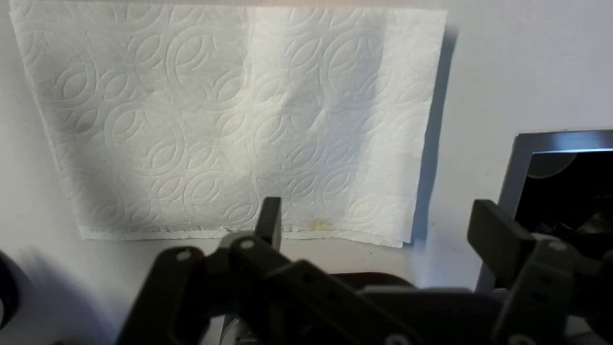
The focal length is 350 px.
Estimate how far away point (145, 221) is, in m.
0.299
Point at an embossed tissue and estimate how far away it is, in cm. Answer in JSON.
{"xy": [230, 119], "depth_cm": 26.1}
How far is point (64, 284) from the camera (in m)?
0.330
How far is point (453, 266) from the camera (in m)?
0.333
